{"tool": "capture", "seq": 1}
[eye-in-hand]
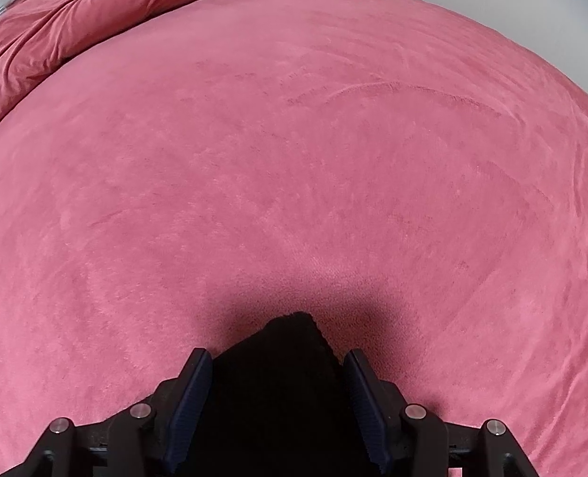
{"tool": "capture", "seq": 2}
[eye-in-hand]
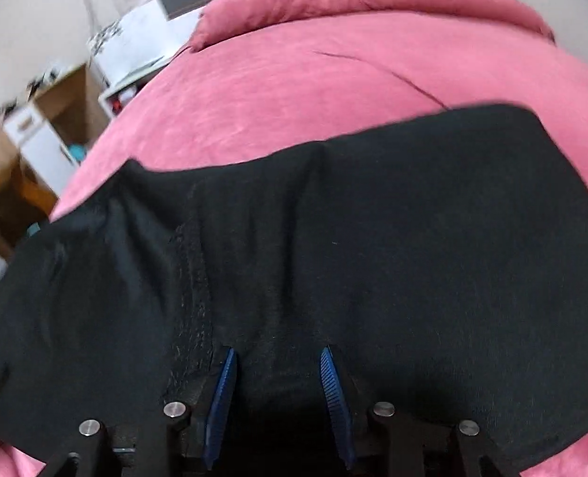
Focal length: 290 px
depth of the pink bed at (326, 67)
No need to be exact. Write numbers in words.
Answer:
three hundred forty-one millimetres
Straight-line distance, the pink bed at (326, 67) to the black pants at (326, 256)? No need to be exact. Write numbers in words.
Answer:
three hundred nine millimetres
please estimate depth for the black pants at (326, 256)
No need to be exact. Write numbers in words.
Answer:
one hundred fifty millimetres
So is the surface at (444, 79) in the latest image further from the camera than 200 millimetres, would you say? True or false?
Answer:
true
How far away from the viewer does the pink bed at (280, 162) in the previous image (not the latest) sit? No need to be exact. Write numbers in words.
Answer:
one hundred seventy-seven millimetres
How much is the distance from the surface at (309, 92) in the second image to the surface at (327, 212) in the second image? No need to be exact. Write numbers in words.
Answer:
one hundred ninety-two millimetres
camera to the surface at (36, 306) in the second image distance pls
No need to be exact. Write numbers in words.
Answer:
one hundred seventy-five millimetres
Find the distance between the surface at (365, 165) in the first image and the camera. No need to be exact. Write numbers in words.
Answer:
one hundred seventy-two millimetres
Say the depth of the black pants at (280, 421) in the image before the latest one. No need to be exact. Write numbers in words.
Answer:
ninety-nine millimetres
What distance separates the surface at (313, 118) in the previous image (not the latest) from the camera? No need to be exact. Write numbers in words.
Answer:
one hundred ninety-eight millimetres
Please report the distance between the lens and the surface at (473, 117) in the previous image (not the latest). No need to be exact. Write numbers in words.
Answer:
two hundred two millimetres
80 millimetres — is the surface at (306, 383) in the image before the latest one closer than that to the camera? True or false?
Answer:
false
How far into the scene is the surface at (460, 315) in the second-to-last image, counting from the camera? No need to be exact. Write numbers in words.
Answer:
one hundred twenty-three millimetres
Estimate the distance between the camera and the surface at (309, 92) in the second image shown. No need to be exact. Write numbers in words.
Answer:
two hundred ninety-one millimetres
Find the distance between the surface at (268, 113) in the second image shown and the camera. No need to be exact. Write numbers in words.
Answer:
two hundred seventy-eight millimetres
